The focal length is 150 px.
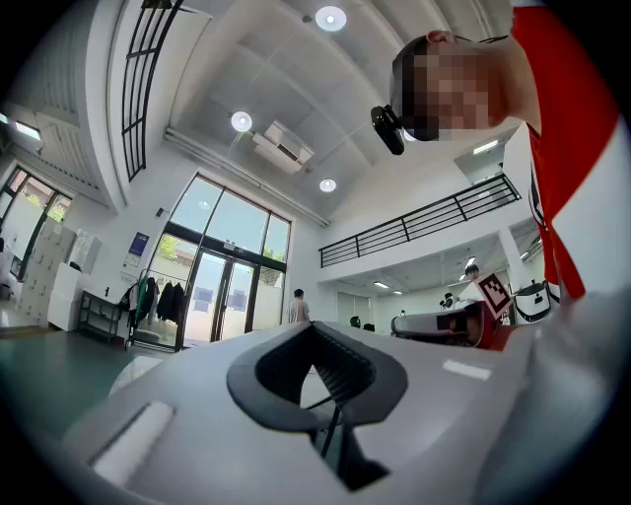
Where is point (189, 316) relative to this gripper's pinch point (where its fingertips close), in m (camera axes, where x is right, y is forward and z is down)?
(-2.648, 2.409, 1.402)

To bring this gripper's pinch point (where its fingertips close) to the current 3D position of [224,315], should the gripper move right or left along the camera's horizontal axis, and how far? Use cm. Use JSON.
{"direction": "left", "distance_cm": 209.4}

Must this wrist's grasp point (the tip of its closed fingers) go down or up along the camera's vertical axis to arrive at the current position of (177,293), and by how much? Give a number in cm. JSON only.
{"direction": "down", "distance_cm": 78.1}

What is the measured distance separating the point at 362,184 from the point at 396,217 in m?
2.129

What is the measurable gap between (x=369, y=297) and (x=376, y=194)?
18.281 feet

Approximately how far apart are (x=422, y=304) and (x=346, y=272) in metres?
4.867

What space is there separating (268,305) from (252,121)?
18.033 feet

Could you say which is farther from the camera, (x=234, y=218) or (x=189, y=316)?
(x=234, y=218)

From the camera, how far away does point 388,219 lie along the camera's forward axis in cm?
419.5

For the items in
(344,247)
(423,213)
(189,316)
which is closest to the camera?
(189,316)

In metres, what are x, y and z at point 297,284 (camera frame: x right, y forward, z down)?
(-0.463, 4.616, 1.127)

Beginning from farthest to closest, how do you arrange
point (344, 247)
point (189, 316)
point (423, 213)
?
point (344, 247) > point (423, 213) > point (189, 316)

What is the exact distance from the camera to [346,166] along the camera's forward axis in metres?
4.997

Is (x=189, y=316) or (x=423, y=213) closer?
(x=189, y=316)

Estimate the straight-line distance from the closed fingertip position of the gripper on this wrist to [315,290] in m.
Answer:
5.197

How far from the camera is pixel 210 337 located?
8.771 ft

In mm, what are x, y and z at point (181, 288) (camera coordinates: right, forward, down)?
(-2503, 2276, 762)

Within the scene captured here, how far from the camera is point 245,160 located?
4.229 meters

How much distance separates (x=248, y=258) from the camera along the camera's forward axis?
12.976ft

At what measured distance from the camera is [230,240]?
376.7 cm

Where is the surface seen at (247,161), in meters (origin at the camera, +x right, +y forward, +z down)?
(-2.133, 4.325, -2.942)

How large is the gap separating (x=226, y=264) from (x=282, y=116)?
4540 millimetres

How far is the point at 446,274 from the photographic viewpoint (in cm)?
467.3

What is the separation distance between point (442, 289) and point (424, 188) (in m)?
5.050

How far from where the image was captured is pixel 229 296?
332.2 cm

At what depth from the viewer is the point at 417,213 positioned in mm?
3616

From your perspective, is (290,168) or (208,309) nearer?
(208,309)
